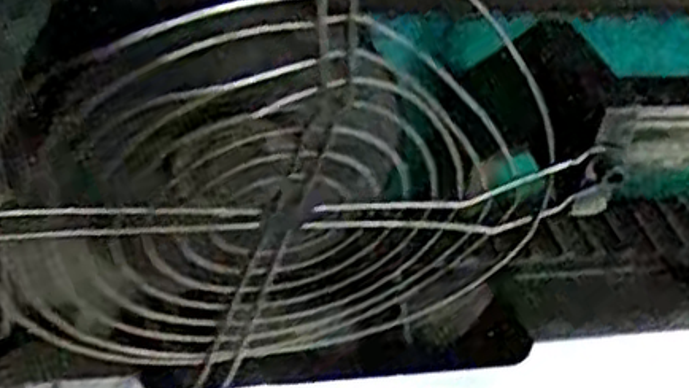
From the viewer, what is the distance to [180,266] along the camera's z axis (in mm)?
295

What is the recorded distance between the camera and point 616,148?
32.5 cm

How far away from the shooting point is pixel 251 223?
11.31 inches

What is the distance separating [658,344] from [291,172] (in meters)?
0.243

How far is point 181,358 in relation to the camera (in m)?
0.338

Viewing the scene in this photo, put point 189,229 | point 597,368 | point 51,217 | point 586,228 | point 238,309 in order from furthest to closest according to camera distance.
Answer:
point 597,368, point 586,228, point 238,309, point 189,229, point 51,217

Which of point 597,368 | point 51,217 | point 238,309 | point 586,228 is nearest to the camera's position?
point 51,217

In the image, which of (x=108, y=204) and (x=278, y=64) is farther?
(x=108, y=204)

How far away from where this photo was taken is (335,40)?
244 millimetres

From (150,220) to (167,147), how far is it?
1.19 inches

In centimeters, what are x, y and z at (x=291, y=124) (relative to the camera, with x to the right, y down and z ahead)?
(-1.4, -1.8, 25.9)

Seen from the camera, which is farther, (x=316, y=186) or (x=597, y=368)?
(x=597, y=368)

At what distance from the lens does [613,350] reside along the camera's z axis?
442mm

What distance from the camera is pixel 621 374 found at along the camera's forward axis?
442 millimetres

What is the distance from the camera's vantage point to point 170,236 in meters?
0.281

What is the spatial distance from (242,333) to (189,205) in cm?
7.6

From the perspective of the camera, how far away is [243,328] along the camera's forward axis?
1.085 ft

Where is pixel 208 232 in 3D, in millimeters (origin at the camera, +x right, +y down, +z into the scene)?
(-40, 12, 286)

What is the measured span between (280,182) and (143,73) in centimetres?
6.0

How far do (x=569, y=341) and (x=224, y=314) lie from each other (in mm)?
182

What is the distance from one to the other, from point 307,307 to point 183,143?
10.0cm

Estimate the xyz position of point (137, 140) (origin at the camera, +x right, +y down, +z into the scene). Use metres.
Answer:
(-0.054, -0.014, 0.248)

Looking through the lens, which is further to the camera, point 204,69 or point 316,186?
point 316,186
